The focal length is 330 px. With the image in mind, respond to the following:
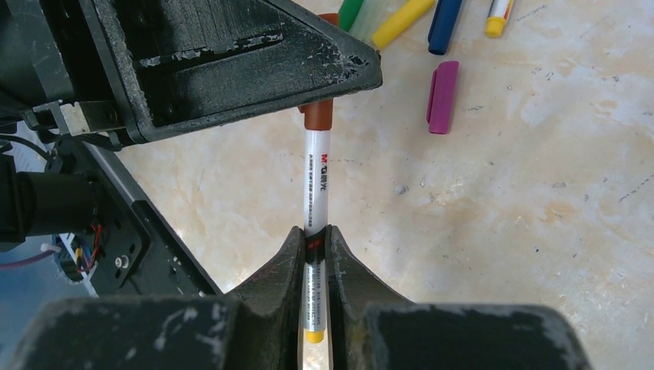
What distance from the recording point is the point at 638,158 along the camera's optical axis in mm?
160

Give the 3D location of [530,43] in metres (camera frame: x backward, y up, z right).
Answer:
(-0.182, 0.079, 0.112)

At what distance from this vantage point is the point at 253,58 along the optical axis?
0.114m

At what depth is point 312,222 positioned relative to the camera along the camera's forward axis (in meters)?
0.137

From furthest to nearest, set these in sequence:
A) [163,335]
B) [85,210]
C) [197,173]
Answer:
[85,210], [197,173], [163,335]

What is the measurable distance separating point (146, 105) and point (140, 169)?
0.268 meters

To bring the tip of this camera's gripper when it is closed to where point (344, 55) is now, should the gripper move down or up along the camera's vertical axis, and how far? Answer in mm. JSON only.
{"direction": "up", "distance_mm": 65}

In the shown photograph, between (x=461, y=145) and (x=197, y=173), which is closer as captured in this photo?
(x=461, y=145)

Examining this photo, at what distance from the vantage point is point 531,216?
181 mm

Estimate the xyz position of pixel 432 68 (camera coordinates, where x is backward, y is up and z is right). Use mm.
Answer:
(-206, 73, 65)

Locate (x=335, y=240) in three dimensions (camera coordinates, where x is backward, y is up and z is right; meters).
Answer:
(-0.122, -0.019, 0.003)

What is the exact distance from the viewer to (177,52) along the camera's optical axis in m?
0.111

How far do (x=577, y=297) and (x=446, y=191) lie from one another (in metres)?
0.085

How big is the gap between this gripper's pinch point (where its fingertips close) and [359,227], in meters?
0.083

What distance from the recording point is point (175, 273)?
0.310 m

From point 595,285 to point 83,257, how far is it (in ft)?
1.491

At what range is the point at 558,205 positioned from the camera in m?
0.175

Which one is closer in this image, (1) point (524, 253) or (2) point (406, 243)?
(1) point (524, 253)

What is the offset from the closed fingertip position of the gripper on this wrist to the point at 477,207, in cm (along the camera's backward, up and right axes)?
(-4.4, 0.9, 9.2)

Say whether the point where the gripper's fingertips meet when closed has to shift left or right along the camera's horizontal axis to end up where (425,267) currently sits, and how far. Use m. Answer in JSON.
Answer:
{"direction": "right", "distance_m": 0.065}

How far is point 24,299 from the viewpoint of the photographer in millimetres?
440

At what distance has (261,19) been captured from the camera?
11.1cm

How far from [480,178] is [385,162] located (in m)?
0.058

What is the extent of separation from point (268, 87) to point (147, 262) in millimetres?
285

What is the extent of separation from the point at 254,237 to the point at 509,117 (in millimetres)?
198

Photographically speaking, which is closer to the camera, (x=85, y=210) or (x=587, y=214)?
(x=587, y=214)

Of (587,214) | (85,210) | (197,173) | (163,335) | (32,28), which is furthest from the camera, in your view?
(85,210)
